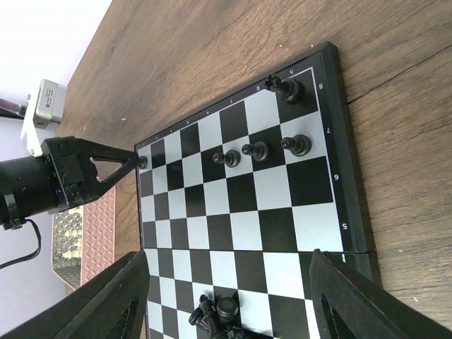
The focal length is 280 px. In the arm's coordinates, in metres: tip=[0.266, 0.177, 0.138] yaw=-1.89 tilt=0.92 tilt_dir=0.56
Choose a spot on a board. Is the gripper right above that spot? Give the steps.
Board: pixel (236, 232)
Where the gripper would land: (354, 236)
Error right in the image ≈ -0.099 m
Error up in the image ≈ -0.006 m
Image right, in the arm's axes = (cos(yaw), sin(yaw)) = (cos(-1.89), sin(-1.89)) = (-0.314, -0.949)
Image up, in the arm's axes = (-sin(yaw), cos(yaw)) = (0.949, -0.314)
Move = error right × image right + error up × image up = -0.099 × (-0.314, -0.949) + (-0.006) × (0.949, -0.314) = (0.025, 0.096) m
Target = tip + move = (0.266, 0.177) + (0.025, 0.096) = (0.291, 0.273) m
Length of the move = √(0.025² + 0.096²) = 0.099 m
Lined up (within 0.02 m)? 0.099 ≥ 0.02, so no
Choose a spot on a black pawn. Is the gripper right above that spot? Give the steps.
Black pawn: pixel (299, 145)
Where the gripper would land: (354, 236)
Error right in the image ≈ -0.031 m
Error up in the image ≈ 0.060 m
Image right, in the arm's axes = (cos(yaw), sin(yaw)) = (cos(-1.89), sin(-1.89)) = (-0.314, -0.949)
Image up, in the arm's axes = (-sin(yaw), cos(yaw)) = (0.949, -0.314)
Move = error right × image right + error up × image up = -0.031 × (-0.314, -0.949) + 0.060 × (0.949, -0.314) = (0.067, 0.011) m
Target = tip + move = (0.266, 0.177) + (0.067, 0.011) = (0.333, 0.188) m
Length of the move = √(0.067² + 0.011²) = 0.068 m
Lined up (within 0.02 m)? 0.068 ≥ 0.02, so no
